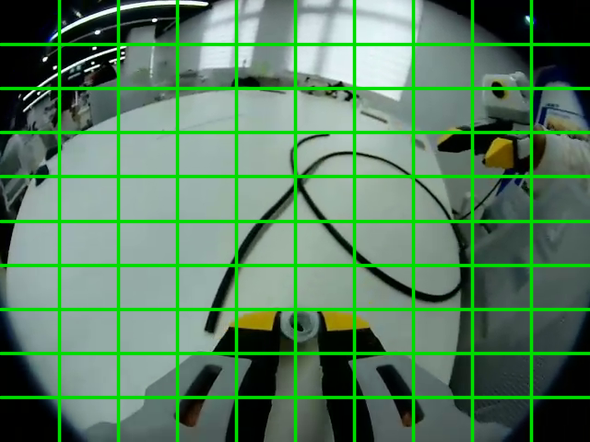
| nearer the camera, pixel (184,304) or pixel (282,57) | pixel (184,304) |
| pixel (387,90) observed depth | 172.2 centimetres |
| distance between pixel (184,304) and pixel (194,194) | 13.1 centimetres |
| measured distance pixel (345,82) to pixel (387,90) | 53.7 centimetres |
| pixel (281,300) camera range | 13.4 centimetres |
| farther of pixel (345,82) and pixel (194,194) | pixel (345,82) |
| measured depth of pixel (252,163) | 27.4 centimetres |
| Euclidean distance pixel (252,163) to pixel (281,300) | 20.8 centimetres |
